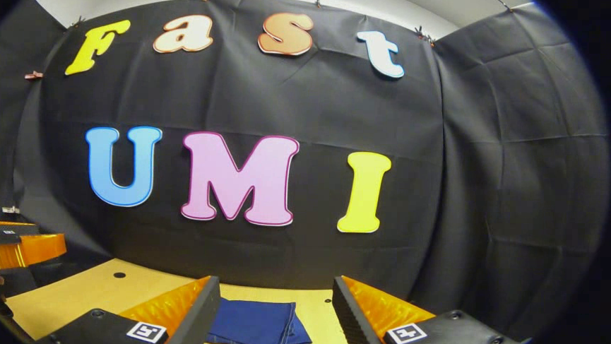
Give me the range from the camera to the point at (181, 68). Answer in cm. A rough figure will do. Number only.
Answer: 65
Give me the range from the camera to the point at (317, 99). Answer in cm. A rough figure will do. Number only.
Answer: 76
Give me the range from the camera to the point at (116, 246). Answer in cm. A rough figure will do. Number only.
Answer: 63
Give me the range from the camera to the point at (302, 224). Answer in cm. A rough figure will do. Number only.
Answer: 73
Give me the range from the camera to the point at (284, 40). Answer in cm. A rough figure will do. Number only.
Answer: 76
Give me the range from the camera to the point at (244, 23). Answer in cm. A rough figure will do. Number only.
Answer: 73
